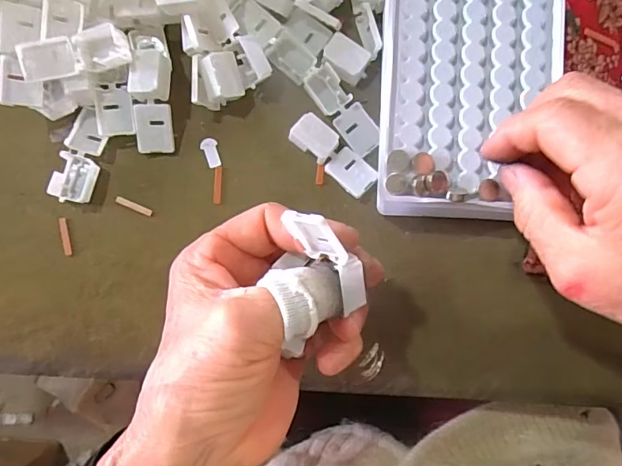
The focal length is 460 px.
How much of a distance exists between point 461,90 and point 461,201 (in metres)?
0.060

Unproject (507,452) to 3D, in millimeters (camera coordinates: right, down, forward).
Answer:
(133, 149, 306)

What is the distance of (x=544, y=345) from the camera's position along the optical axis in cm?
25.6

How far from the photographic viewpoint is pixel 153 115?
262 millimetres

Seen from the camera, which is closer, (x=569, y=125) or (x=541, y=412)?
(x=569, y=125)

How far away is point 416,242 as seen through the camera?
26.4 centimetres

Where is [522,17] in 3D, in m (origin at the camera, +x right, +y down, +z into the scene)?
(0.112, -0.114, 0.239)

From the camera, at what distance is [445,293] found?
261 millimetres

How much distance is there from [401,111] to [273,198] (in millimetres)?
86

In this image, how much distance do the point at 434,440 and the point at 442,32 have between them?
9.37 inches

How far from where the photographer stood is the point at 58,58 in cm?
25.6

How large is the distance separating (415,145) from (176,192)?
5.45 inches

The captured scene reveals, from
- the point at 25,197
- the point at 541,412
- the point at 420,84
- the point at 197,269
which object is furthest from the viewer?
the point at 541,412

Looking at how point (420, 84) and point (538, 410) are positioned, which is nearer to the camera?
point (420, 84)

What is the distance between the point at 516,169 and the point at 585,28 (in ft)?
0.399

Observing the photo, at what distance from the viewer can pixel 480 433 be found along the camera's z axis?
30.0 cm

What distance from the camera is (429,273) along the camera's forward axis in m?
0.262

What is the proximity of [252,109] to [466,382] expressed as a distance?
201mm

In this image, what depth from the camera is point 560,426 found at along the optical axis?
0.316 m

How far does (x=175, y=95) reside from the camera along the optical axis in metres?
0.270

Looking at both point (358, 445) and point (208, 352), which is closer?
point (208, 352)

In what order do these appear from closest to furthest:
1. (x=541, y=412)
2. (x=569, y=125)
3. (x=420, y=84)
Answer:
(x=569, y=125) → (x=420, y=84) → (x=541, y=412)

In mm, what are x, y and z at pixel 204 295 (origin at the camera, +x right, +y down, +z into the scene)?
(-42, 25, 185)
